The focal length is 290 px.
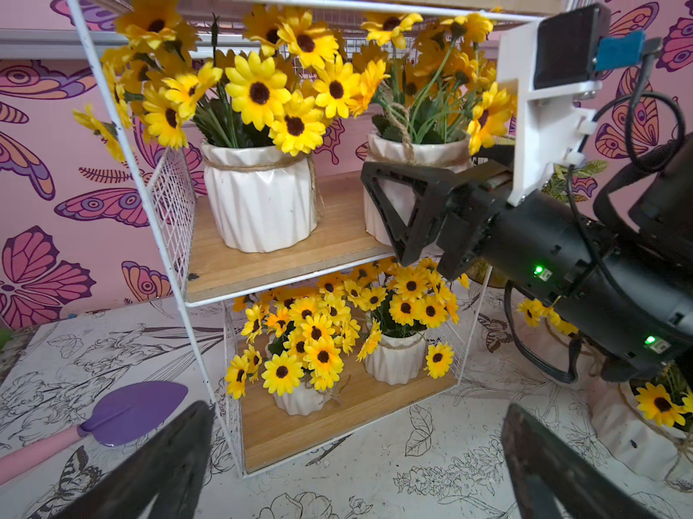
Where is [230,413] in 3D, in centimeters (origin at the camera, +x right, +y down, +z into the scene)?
(-15.5, 19.4, 40.2)

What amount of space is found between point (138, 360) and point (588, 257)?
582mm

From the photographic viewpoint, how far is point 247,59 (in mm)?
173

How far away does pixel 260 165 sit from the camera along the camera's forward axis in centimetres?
21.6

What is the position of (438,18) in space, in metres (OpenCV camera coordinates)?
(0.061, -0.148, 0.185)

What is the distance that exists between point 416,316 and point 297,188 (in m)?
0.194

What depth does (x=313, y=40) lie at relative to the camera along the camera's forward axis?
0.174 meters

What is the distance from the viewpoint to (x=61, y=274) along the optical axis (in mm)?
547

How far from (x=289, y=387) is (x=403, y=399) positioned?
0.187 meters

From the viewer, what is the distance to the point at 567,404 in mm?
397

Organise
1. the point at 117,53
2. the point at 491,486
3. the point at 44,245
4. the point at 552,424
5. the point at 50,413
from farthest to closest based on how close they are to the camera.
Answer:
the point at 44,245 > the point at 50,413 > the point at 552,424 > the point at 491,486 > the point at 117,53

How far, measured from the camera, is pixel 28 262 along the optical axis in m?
0.522

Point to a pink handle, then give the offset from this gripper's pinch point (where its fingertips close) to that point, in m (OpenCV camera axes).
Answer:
(27, 461), offset (-0.368, 0.169, 0.254)

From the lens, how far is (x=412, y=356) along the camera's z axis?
0.390m

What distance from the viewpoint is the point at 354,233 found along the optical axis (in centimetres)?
26.9

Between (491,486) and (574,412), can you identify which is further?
(574,412)

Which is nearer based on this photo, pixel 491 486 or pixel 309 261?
pixel 309 261

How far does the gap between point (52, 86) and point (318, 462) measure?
60.3 cm
